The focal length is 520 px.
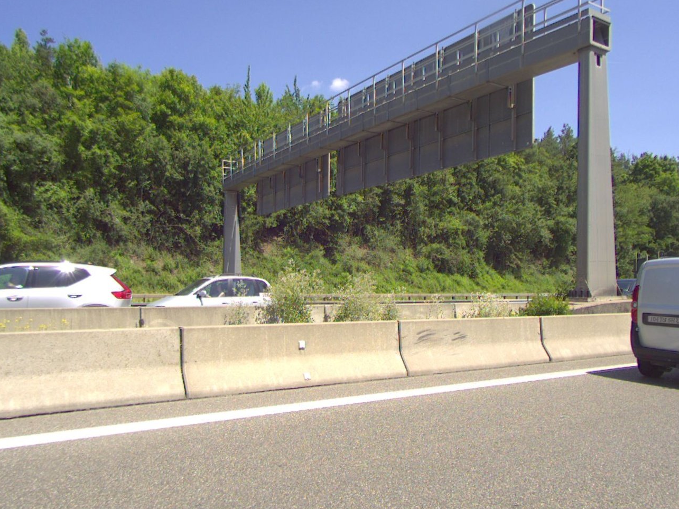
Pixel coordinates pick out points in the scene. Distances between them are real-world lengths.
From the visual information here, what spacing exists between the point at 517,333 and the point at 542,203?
51198 millimetres

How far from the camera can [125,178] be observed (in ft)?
111

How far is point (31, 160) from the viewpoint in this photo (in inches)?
1269

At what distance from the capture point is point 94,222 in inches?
1359

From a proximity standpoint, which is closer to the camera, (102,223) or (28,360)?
(28,360)

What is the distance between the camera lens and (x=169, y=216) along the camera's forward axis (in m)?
36.4

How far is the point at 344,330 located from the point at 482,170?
160 feet

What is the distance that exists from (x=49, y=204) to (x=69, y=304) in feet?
86.8

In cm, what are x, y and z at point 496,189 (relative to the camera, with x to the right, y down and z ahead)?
(1522, -605, 5283)

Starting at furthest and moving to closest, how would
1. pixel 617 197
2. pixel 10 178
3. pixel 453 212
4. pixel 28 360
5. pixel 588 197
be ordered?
pixel 617 197
pixel 453 212
pixel 10 178
pixel 588 197
pixel 28 360

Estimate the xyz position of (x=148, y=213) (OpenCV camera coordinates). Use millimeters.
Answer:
(-13307, -2760, 35326)

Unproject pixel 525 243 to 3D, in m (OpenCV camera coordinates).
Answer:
(20.90, -1.11, 61.36)

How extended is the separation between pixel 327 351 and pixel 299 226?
38.9 m

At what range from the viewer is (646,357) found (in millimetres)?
8053

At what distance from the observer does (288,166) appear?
26325mm

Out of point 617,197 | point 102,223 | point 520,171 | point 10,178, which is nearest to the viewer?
point 10,178

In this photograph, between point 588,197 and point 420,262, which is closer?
point 588,197

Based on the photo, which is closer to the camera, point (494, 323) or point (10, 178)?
point (494, 323)

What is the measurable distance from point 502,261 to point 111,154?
126 ft

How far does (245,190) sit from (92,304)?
96.6 ft

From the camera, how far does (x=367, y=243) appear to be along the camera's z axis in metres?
47.3

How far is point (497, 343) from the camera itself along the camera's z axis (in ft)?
31.3

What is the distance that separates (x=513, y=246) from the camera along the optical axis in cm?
5402
